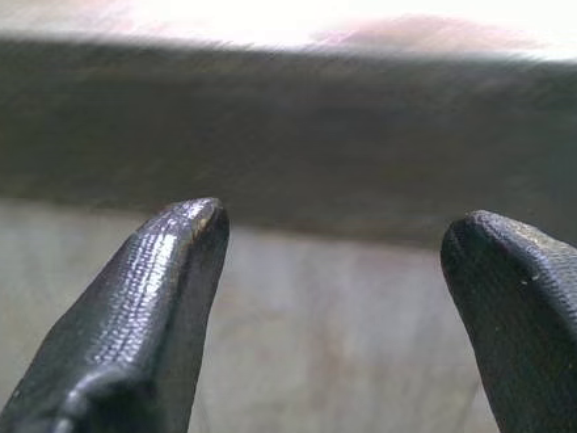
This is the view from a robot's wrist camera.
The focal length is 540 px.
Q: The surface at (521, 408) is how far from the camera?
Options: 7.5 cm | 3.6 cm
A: 7.5 cm
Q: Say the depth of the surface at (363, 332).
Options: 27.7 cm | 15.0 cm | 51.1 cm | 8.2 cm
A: 27.7 cm
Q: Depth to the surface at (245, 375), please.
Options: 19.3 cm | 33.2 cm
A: 33.2 cm
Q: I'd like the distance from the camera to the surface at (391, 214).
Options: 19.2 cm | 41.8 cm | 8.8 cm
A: 19.2 cm
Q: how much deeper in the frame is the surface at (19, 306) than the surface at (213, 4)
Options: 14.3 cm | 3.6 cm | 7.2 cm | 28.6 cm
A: 14.3 cm
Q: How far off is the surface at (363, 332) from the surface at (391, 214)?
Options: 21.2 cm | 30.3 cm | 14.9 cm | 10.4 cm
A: 10.4 cm
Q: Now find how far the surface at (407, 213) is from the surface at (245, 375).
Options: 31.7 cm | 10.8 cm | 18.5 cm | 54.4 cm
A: 18.5 cm
